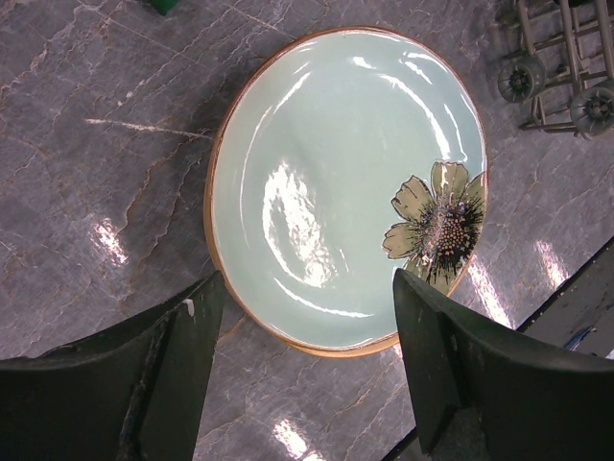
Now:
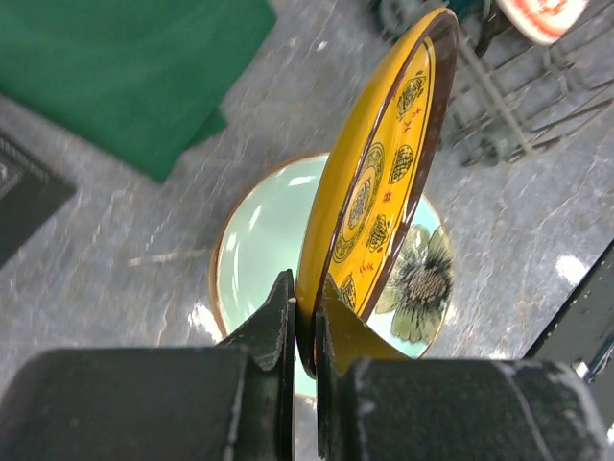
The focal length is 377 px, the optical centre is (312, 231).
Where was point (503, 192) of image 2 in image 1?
[538, 165]
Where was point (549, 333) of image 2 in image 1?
[533, 320]
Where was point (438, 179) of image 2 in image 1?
[487, 129]
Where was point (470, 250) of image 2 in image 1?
[493, 218]
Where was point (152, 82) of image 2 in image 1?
out of view
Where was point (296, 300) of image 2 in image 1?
on the gripper
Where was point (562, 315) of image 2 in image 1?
[549, 305]
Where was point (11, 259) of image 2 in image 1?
out of view
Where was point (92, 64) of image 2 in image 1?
out of view
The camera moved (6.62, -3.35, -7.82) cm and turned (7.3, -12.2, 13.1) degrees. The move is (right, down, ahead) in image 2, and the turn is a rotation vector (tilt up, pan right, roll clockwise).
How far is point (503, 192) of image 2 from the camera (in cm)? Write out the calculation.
Same point in image 1: (538, 165)
Lens distortion: small
With the camera's turn undone = (538, 165) rotated by (-7.3, 12.2, -13.1) degrees = (637, 141)
Parallax in x = 637 − 503 = 134 px
Pixels from centre = 637 − 312 = 325 px
Depth = (focal length × move right − pixels from centre × move ahead) / parallax = (377 × 6.62 − 325 × (-7.82)) / 134 = (2495.74 − (-2541.5)) / 134 = 5037.24 / 134 = 37.6 cm
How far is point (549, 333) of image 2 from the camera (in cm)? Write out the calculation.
Same point in image 1: (533, 320)
Lens distortion: small
With the camera's turn undone = (533, 320) rotated by (-7.3, 12.2, -13.1) degrees = (694, 318)
Parallax in x = 694 − 549 = 145 px
Pixels from centre = 694 − 312 = 382 px
Depth = (focal length × move right − pixels from centre × move ahead) / parallax = (377 × 6.62 − 382 × (-7.82)) / 145 = (2495.74 − (-2987.24)) / 145 = 5482.98 / 145 = 37.8 cm
